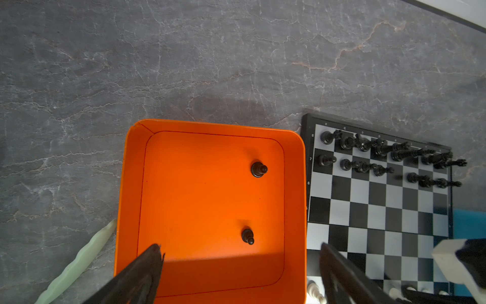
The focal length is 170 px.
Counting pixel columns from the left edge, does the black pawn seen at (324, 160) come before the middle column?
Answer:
No
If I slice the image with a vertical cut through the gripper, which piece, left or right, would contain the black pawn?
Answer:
Right
